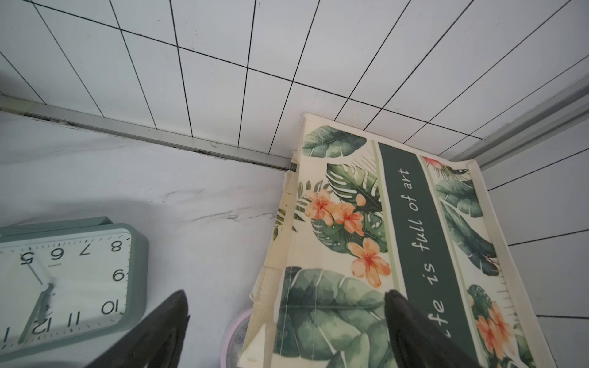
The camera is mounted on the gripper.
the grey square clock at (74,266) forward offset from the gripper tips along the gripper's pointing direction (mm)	81
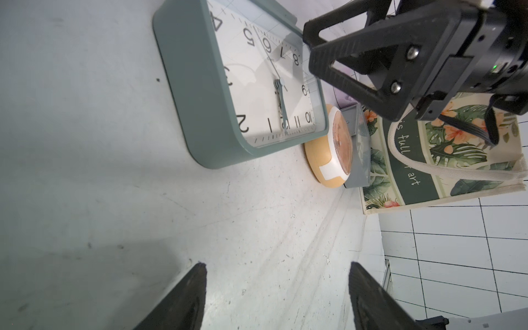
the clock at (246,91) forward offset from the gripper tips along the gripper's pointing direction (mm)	63
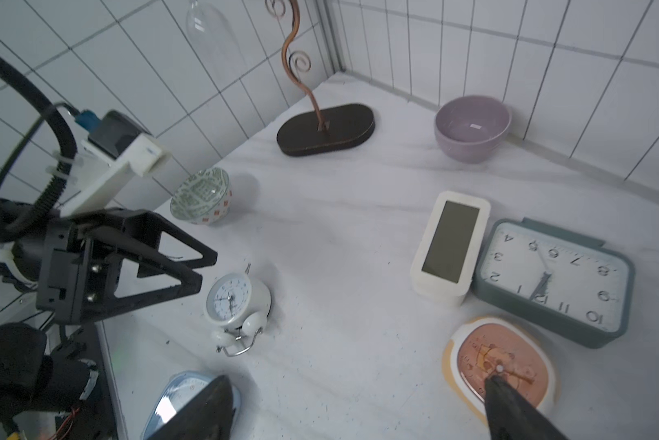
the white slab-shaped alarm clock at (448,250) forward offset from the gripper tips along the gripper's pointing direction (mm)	245
